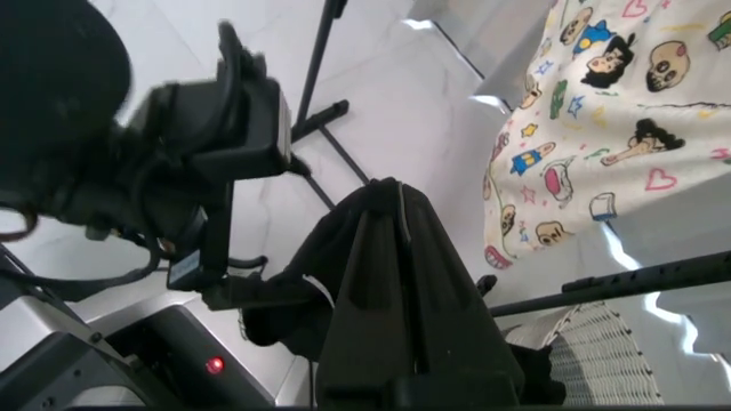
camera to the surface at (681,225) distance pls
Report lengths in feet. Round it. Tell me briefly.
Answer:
4 ft from the camera.
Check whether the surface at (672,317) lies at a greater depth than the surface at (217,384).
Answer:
Yes.
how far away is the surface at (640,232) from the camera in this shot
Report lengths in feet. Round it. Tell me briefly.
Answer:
4 ft, roughly.
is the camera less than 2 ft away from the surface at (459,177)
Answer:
No.
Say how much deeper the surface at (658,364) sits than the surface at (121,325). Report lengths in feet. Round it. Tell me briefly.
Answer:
2 ft, approximately.
